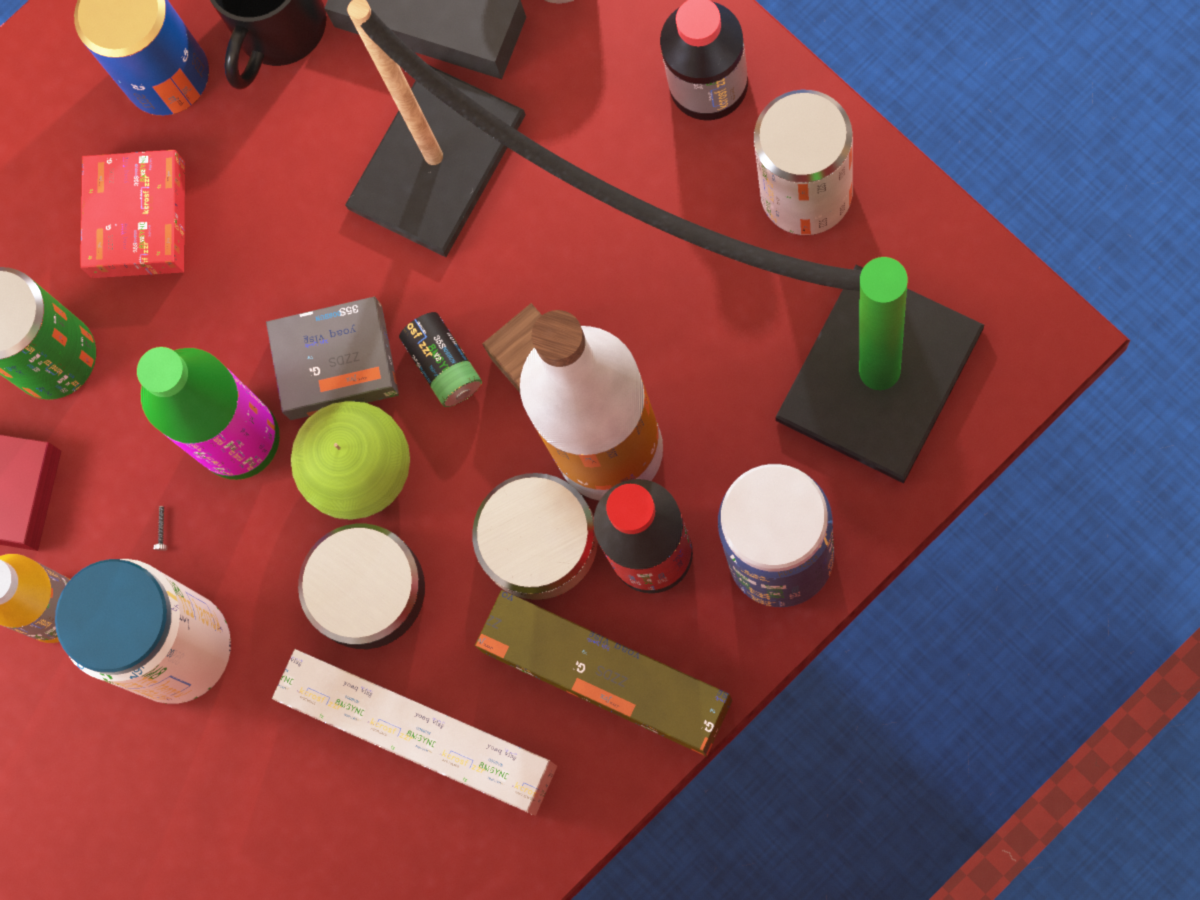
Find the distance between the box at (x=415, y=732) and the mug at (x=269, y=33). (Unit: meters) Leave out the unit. 0.52
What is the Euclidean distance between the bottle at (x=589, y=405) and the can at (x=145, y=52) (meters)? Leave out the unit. 0.45
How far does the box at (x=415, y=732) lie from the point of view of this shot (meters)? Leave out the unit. 1.57
